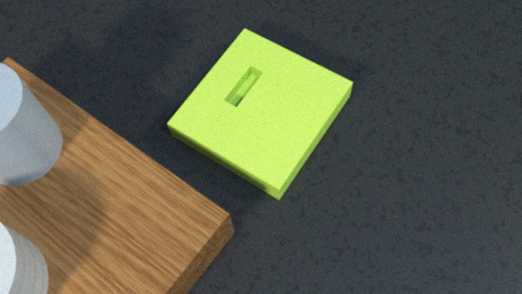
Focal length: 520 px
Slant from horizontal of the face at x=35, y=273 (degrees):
90
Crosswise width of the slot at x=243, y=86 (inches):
0.3
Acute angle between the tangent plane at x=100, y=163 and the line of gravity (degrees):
90
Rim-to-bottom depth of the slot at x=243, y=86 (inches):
0.3
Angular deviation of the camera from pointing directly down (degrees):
27
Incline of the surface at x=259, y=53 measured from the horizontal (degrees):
0
